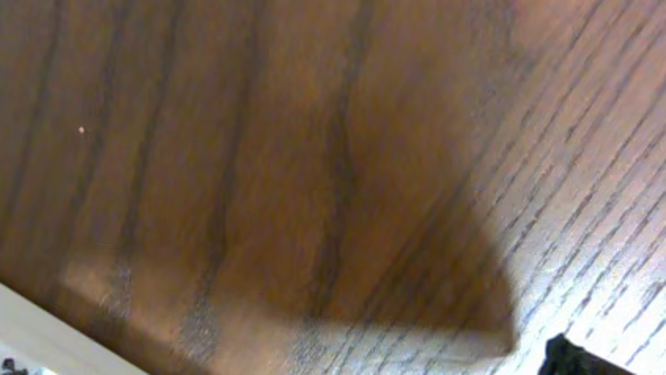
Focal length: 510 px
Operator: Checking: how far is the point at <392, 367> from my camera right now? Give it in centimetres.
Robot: 11.1 cm or so.
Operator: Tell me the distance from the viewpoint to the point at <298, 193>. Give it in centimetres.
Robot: Roughly 10.6 cm from the viewpoint.
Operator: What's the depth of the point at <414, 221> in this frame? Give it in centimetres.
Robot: That's 10.6 cm.
